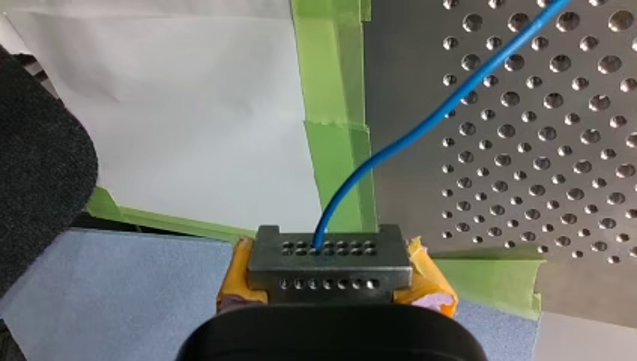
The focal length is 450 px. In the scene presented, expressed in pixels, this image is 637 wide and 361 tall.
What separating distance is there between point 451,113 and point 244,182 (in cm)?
18.0

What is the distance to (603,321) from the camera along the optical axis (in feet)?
1.067

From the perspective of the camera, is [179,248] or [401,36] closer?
[401,36]

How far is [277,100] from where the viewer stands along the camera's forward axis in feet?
0.967

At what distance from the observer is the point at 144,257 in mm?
487

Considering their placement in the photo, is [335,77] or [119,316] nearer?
[335,77]

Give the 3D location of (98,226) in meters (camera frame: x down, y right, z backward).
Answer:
(0.036, -0.241, -0.493)

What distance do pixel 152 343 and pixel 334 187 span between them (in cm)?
36.7

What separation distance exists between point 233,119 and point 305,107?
6.2cm

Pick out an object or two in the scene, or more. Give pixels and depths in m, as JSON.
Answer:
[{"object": "flat blue mat", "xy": [113, 294], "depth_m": 0.528}]

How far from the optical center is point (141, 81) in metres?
0.336

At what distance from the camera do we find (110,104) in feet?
1.215

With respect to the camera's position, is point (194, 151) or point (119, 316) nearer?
point (194, 151)

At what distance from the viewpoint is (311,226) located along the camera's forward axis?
0.378 m

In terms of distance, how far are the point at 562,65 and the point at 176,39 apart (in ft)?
0.742

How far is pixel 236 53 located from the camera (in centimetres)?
28.2

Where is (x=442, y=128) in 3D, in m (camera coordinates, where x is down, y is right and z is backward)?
(-0.038, 0.071, -0.264)

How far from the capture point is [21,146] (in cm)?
39.0
